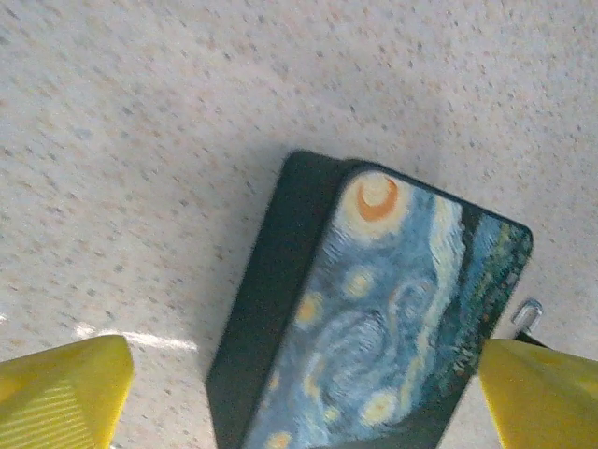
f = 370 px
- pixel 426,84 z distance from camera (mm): 229
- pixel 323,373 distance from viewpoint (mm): 166
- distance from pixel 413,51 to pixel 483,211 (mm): 110
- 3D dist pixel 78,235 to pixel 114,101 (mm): 69
